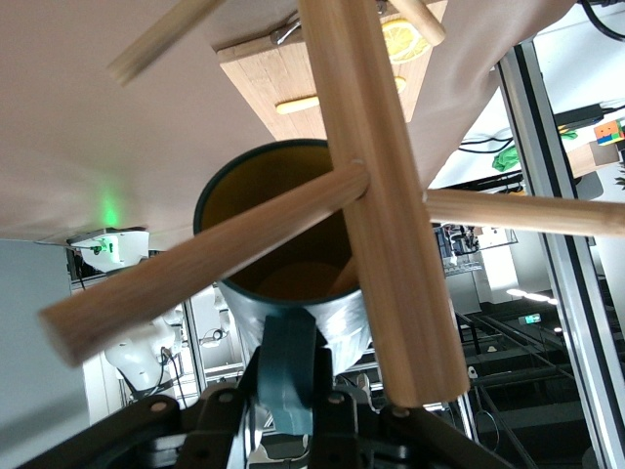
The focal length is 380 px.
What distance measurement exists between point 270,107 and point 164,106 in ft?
0.444

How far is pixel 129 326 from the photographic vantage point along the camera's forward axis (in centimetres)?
7.8

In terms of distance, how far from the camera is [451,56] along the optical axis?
491mm

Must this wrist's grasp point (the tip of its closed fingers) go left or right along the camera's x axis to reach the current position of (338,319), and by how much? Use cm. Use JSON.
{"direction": "right", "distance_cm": 1.9}

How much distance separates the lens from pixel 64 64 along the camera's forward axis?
0.365 metres

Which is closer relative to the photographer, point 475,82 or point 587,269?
point 587,269

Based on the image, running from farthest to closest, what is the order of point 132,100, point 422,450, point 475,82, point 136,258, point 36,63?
point 136,258 > point 475,82 > point 132,100 > point 36,63 > point 422,450

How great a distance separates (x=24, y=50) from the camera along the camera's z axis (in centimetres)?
33.6

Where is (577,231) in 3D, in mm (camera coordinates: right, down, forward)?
(76, -2, 109)

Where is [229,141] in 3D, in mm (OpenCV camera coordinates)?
(-146, -166, 644)

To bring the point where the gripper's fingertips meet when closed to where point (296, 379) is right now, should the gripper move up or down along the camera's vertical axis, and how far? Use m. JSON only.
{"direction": "up", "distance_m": 0.018}

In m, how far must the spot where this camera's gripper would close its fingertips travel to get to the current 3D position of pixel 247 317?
0.043

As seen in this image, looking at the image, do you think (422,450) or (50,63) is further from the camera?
(50,63)

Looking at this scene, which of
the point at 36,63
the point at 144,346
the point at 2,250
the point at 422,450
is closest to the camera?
the point at 422,450

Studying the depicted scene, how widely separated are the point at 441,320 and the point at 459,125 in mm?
803

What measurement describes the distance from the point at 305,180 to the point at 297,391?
0.108 m

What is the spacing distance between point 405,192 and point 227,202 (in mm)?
92

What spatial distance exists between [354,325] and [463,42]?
17.69 inches

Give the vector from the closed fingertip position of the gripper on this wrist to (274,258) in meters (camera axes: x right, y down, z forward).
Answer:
(-0.013, -0.051, 0.054)

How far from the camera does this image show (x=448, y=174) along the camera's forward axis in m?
1.386

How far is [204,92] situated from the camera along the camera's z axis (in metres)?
0.470

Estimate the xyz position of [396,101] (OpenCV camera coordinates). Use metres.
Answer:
(0.024, -0.041, 0.112)

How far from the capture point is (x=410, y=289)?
103mm

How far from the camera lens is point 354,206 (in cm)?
11.0

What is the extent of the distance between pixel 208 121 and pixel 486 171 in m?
1.262

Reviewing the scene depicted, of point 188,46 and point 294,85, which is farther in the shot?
point 294,85

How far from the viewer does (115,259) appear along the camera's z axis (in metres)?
1.102
